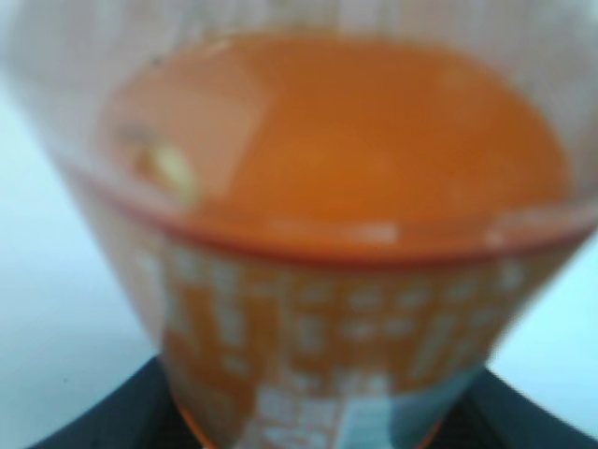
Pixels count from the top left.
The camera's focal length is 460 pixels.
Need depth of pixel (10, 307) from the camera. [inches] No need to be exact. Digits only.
8
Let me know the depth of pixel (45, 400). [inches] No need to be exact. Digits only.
7
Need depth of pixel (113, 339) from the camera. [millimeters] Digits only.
185
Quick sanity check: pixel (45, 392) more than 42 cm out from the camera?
no
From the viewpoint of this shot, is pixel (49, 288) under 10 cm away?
no
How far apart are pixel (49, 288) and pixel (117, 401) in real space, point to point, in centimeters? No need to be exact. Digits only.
14
